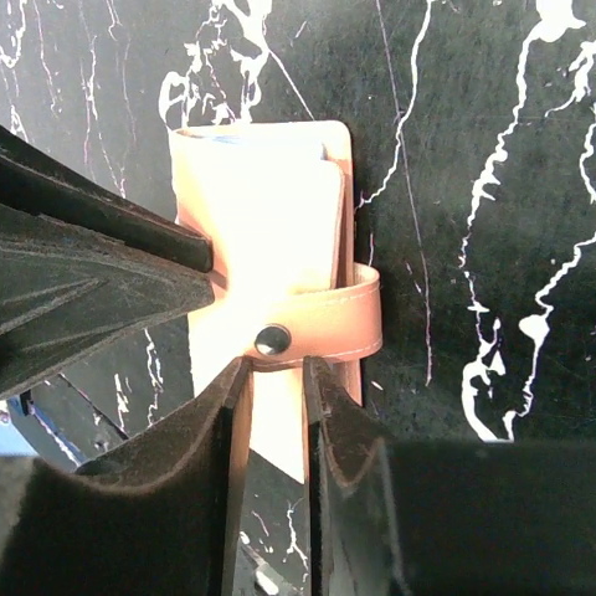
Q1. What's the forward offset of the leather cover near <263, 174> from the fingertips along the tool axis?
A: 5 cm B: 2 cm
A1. A

